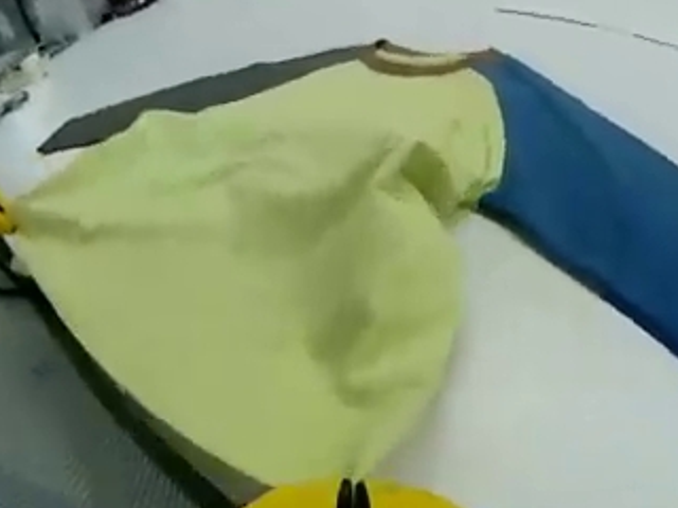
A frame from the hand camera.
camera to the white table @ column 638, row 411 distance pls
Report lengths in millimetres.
From where the picture was taken, the white table @ column 638, row 411 is about 143 mm away.

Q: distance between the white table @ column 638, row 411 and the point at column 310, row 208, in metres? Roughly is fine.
Straight-line distance, the white table @ column 638, row 411 to the point at column 310, row 208: 0.19 m.

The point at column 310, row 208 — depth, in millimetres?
The point at column 310, row 208 has a depth from the camera of 244 mm.

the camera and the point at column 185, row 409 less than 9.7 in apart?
Yes.

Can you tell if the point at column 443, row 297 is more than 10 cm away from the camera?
Yes.

